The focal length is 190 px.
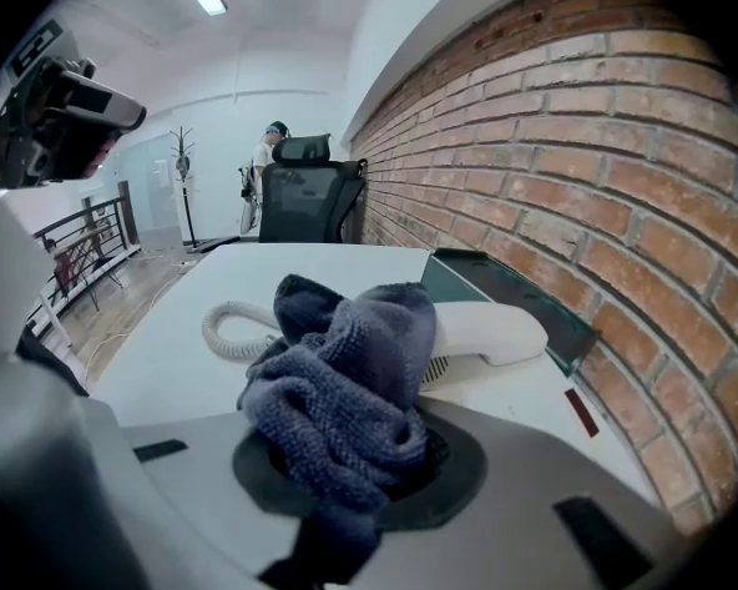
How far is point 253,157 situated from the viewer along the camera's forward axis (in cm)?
183.1

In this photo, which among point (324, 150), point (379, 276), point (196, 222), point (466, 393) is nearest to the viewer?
point (466, 393)

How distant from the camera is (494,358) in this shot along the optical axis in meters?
0.114

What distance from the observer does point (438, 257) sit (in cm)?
28.8

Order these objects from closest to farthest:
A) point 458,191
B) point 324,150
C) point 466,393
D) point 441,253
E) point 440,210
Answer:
point 466,393
point 441,253
point 458,191
point 440,210
point 324,150

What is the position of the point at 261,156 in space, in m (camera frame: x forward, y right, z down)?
(1.823, -1.314, -1.711)

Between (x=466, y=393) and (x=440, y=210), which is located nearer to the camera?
(x=466, y=393)

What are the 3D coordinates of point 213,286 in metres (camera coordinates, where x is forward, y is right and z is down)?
(0.265, -0.263, -0.016)

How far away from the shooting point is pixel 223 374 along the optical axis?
144 millimetres

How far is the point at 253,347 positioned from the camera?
161 mm

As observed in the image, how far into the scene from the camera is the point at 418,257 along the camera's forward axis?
49.6cm

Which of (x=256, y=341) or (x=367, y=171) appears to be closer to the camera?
(x=256, y=341)

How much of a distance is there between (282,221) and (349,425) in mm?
1096

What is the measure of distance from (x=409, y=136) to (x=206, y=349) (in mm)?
941

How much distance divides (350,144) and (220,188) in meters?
1.921

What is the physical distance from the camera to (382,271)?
393 millimetres

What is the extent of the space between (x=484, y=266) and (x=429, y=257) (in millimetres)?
100

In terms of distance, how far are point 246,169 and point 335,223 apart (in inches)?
70.15

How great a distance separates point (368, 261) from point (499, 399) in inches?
14.49

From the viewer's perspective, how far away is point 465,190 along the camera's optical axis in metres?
0.405

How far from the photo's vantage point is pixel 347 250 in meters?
0.475

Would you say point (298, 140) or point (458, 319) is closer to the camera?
point (458, 319)

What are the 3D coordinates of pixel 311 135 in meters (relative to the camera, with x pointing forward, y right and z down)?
(2.026, -0.764, -2.142)
